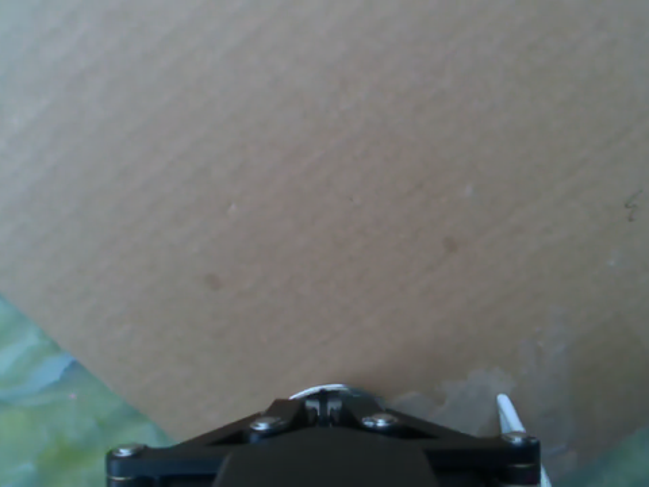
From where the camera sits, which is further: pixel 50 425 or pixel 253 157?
pixel 50 425

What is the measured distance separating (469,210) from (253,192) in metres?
0.081

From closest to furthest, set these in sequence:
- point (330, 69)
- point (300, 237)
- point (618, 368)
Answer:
point (330, 69), point (300, 237), point (618, 368)

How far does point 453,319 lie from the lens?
249 millimetres

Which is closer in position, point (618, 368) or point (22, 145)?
point (22, 145)

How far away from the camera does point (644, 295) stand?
0.250 m

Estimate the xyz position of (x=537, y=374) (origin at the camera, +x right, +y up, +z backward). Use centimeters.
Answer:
(9.2, -5.6, -26.3)

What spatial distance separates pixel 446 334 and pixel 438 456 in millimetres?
138

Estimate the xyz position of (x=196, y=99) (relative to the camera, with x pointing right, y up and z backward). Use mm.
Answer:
(-43, 49, -208)

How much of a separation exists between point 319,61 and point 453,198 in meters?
0.070

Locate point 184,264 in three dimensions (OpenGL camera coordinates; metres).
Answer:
(-0.053, -0.008, -0.233)

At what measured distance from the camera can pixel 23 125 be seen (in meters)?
0.208

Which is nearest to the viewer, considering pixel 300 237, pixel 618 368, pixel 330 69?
pixel 330 69

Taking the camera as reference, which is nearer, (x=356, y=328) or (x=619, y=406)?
(x=356, y=328)

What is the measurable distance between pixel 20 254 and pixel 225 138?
0.290 feet

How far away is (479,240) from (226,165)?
100mm

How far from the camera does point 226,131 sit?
213 mm

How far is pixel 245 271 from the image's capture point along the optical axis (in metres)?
0.235

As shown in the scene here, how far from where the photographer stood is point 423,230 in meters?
0.232

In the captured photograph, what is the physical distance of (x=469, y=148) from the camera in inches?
8.68

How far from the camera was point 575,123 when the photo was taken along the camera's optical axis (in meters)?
0.219

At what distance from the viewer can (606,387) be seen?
268 millimetres

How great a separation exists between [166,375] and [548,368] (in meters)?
0.161
